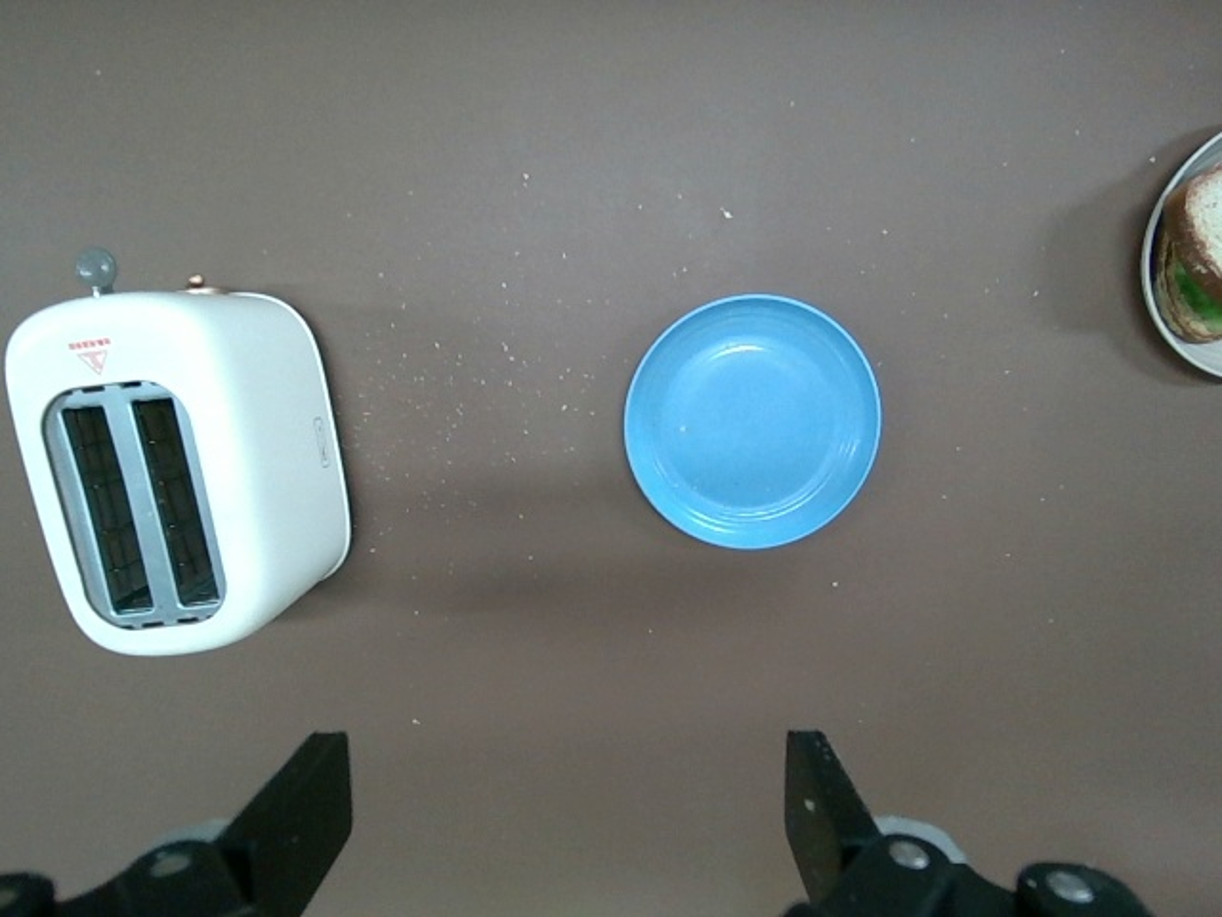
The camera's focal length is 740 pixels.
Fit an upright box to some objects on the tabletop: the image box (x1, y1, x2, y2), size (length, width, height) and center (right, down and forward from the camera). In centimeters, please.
white toaster: [6, 283, 351, 655], [21.3, 13.3, 16.5], [-27.6, -0.2, 51.5] cm
blue plate: [624, 294, 882, 548], [19.3, 19.1, 2.1], [11.0, -2.8, 58.3] cm

